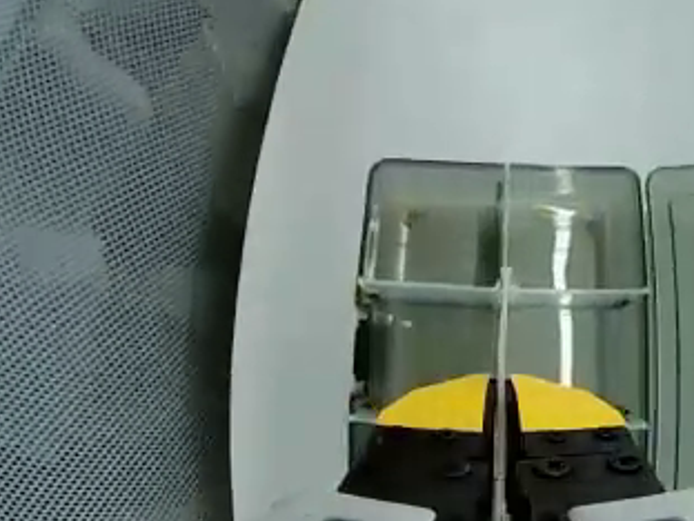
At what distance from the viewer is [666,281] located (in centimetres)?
16.2

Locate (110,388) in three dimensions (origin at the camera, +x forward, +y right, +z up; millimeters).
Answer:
(228, -133, -74)

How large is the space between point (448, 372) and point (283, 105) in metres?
0.175

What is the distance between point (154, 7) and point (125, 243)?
129 millimetres

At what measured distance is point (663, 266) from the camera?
0.534 ft

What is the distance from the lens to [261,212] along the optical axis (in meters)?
0.258

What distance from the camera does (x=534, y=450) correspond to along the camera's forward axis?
77 millimetres

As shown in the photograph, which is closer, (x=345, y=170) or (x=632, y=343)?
(x=632, y=343)

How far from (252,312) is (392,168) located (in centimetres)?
11.1

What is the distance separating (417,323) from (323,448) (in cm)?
8.0

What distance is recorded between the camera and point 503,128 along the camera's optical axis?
0.230 meters

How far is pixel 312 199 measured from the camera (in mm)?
251

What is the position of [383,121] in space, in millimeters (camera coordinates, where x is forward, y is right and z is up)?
(249, 19, 76)

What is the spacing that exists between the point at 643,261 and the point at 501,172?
7.0 cm

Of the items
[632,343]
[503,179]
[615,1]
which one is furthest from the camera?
[615,1]

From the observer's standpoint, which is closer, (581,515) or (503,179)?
(581,515)

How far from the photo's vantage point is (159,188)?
251 millimetres

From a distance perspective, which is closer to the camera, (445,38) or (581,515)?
(581,515)

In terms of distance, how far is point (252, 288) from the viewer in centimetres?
25.0

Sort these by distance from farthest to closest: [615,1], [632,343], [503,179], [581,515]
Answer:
[615,1], [503,179], [632,343], [581,515]

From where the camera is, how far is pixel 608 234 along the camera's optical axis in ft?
0.557

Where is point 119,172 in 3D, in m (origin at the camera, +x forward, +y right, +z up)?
(0.232, -0.127, 0.040)

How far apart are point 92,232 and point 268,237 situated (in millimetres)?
99
